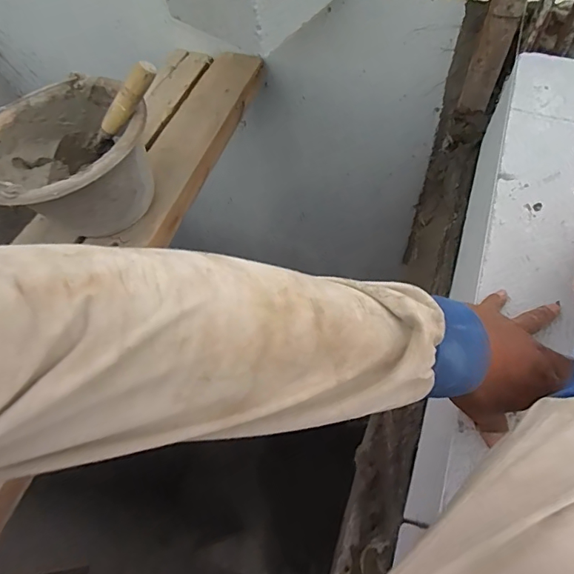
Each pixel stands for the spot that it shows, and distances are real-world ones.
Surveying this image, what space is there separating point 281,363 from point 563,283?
1.112 ft

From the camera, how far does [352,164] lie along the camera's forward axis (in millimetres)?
1058

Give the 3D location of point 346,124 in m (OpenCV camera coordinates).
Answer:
(0.137, -0.376, 0.957)

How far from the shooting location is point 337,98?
35.79 inches

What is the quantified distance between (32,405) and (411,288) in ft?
0.69

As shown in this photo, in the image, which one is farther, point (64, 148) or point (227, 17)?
point (64, 148)

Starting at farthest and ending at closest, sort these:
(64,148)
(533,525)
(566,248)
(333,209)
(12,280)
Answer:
(333,209), (64,148), (566,248), (533,525), (12,280)

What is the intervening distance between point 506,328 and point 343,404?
16.0 cm

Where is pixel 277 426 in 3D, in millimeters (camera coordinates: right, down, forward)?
(-4, 77, 263)

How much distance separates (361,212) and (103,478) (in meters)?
1.86

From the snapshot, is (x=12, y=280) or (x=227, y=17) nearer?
(x=12, y=280)

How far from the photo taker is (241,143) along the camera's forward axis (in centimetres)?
107.5

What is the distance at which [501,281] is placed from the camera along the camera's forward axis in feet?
1.43

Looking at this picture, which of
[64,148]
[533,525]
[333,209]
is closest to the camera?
[533,525]

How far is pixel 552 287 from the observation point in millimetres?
429

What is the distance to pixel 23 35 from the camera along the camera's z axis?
1.12 metres

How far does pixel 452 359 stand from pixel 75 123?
69.5 centimetres

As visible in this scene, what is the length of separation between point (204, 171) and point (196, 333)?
2.113 ft

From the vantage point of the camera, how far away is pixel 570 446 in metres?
0.23

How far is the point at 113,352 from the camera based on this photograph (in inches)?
7.63

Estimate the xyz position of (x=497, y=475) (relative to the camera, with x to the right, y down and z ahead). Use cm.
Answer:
(11.1, 9.6, 24.0)

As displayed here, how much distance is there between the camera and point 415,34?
2.249ft

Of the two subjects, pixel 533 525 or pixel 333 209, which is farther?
pixel 333 209
